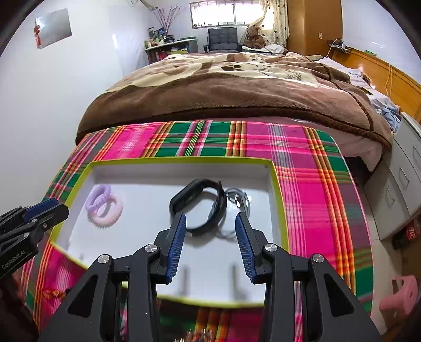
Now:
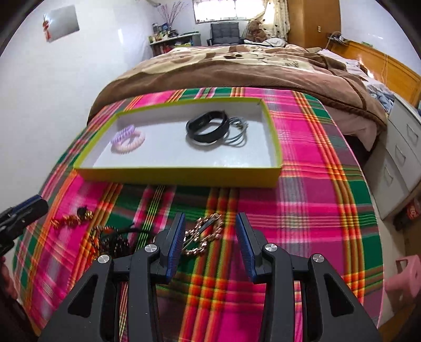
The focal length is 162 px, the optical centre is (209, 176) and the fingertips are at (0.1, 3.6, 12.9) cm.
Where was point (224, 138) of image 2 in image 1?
[219, 225]
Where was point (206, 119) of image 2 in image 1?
[198, 190]
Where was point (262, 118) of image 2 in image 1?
[268, 186]
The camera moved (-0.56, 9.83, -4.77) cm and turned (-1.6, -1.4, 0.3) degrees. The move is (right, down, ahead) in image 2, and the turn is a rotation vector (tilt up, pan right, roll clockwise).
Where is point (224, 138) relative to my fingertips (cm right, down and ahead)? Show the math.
In image 1: (219, 225)
Lens distortion: small
Corrected for the turn = (219, 225) rotated by (1.6, 1.4, -0.3) degrees = (223, 220)
Disparity in y = 220 − 138 = 82 px
Pixels from centre = 220 − 176 = 44 px
Depth = (focal length × move down − pixels from centre × move ahead) / disparity = (162 × 9.83 − 44 × (-4.77)) / 82 = (1592.46 − (-209.88)) / 82 = 1802.34 / 82 = 22.0 cm
Right of the camera = (x − centre x) × depth / focal length = (224 − 209) × 22.0 / 162 = 2.0 cm
Down from the camera = (y − centre y) × depth / focal length = (138 − 176) × 22.0 / 162 = -5.2 cm
From the fingertips = (right, down, depth) − fingertips = (2.0, -5.2, 22.0) − (0.1, 3.6, 12.9) = (1.9, -8.8, 9.1) cm
Is that point where the fingertips would close? no
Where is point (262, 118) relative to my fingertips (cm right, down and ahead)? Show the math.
In image 1: (268, 186)
Lens distortion: too large to triangulate
Depth ≈ 23.1 cm
Right of the camera ≈ 8.2 cm
Down from the camera ≈ -9.1 cm
From the fingertips = (right, down, depth) − fingertips = (8.2, -9.1, 23.1) − (0.1, 3.6, 12.9) = (8.1, -12.7, 10.2) cm
Is that point where the fingertips would close? no
